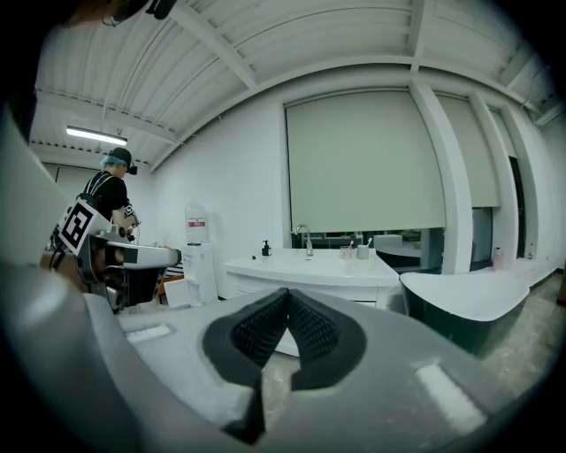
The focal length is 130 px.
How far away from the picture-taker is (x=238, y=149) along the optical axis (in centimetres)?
147.7

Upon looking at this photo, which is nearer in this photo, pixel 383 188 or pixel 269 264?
pixel 269 264

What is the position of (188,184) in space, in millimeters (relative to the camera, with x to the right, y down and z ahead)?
(-1626, -674, 1916)

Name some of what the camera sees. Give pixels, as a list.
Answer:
- toothbrush [368, 243]

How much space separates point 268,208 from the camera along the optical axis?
51.32 inches

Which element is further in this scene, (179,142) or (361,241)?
(179,142)

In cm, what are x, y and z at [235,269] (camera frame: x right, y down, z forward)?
(-32.2, 29.0, 81.1)

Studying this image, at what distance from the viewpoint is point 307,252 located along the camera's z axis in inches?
42.64

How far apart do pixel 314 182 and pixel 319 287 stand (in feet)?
3.354

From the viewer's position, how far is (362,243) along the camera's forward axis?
1638 mm

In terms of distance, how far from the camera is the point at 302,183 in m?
1.360

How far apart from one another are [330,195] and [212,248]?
1.570 metres

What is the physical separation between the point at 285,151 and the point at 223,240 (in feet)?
4.179

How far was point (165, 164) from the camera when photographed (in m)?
2.463

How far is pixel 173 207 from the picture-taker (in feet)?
7.026

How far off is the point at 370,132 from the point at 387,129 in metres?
0.192

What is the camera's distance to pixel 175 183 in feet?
7.017

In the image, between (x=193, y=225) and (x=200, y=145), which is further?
(x=200, y=145)
